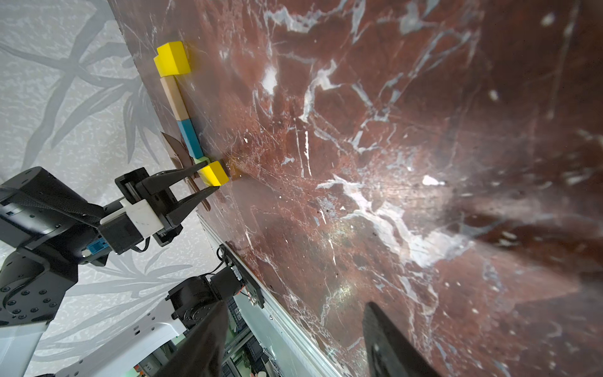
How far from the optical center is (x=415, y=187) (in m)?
0.10

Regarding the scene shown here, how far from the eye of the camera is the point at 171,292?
45.6 centimetres

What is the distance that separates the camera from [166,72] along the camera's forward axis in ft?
0.94

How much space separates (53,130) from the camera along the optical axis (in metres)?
0.49

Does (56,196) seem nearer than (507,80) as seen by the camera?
No

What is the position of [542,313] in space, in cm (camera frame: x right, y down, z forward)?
(9.8, 4.5, 8.3)

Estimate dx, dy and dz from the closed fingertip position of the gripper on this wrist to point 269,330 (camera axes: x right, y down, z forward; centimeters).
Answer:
(-6.8, 30.5, 47.6)

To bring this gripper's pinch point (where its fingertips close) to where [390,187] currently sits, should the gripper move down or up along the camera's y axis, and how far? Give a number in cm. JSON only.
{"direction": "up", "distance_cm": 5.1}

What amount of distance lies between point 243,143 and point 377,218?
157 mm

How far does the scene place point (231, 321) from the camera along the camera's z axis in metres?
2.56

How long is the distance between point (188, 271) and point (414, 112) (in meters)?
0.88

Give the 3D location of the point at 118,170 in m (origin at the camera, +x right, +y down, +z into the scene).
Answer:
(-0.485, -0.048, 0.582)

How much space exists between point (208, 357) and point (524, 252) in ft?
0.40

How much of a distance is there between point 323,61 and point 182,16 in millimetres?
193

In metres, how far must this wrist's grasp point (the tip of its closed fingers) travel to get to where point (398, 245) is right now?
0.07

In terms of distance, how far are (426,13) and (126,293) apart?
907mm

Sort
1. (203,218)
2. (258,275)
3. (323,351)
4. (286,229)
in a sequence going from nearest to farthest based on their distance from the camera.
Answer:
1. (286,229)
2. (323,351)
3. (258,275)
4. (203,218)

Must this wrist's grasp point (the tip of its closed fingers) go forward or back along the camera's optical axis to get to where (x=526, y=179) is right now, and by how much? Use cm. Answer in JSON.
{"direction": "back", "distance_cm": 2.4}

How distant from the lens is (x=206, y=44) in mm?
201

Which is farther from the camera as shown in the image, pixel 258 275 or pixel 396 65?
pixel 258 275

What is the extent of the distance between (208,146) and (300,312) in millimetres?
273

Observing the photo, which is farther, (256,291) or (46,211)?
(256,291)

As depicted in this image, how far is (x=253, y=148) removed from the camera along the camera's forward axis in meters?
0.21

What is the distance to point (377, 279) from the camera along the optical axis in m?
0.15

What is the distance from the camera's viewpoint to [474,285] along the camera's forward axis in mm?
99

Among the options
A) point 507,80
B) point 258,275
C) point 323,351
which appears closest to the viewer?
point 507,80

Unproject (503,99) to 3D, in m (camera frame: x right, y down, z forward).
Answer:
(0.067, -0.027, 0.068)
